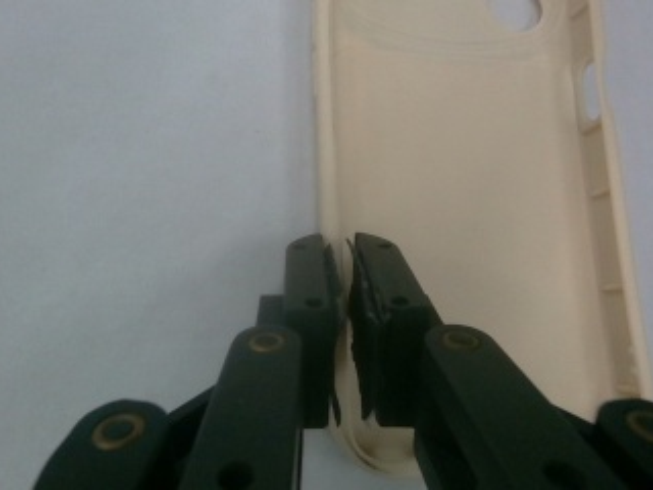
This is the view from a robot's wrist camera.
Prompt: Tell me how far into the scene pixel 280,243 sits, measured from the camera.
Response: About 11.1 cm

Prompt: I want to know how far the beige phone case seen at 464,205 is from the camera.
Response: About 12.3 cm

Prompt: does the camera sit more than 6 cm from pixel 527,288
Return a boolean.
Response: True

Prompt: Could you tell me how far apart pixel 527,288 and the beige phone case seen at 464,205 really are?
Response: About 2.8 cm

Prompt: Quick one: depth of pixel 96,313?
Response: About 10.0 cm

